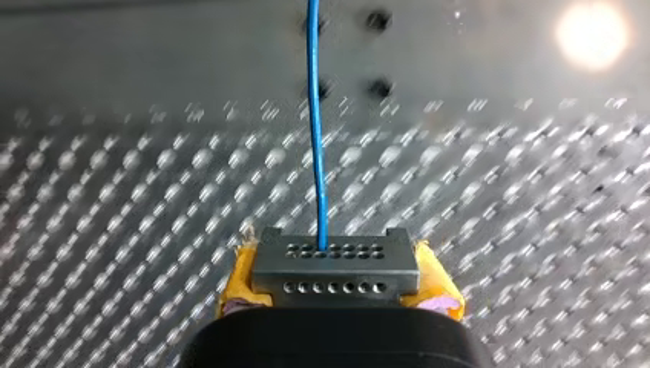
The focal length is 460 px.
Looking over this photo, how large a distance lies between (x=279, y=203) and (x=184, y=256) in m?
0.070

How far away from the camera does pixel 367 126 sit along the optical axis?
22.7cm

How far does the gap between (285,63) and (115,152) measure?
108 mm

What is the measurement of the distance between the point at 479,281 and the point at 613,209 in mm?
74

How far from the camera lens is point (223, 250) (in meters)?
0.267

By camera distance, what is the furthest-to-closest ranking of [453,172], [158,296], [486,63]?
[158,296] → [453,172] → [486,63]

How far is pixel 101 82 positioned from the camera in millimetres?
239

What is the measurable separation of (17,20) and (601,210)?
306 mm

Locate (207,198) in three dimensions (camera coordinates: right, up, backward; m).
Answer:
(-0.066, -0.001, -0.256)

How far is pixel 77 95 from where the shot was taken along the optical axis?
0.800 ft

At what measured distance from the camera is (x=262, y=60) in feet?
0.731

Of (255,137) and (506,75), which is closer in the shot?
(506,75)

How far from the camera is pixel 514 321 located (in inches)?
10.09

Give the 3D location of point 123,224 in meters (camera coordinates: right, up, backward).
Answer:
(-0.119, -0.016, -0.270)

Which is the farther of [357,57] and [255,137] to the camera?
[255,137]

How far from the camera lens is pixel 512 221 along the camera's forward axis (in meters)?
0.235

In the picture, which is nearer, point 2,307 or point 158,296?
point 158,296

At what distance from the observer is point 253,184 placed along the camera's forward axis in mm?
248

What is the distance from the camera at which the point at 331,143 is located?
0.765ft

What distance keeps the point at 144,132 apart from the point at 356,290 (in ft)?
0.587

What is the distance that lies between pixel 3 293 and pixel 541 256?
1.090 feet

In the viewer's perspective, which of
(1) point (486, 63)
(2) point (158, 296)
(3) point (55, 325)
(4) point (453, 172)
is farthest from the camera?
(3) point (55, 325)

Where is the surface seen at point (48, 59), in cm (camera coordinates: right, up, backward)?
(-14.4, 7.1, -23.8)
